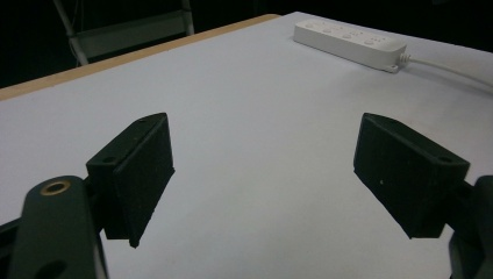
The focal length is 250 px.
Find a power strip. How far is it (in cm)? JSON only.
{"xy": [349, 36], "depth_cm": 44.4}
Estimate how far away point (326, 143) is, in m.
0.278
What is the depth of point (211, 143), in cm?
28.2
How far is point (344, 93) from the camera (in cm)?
36.0
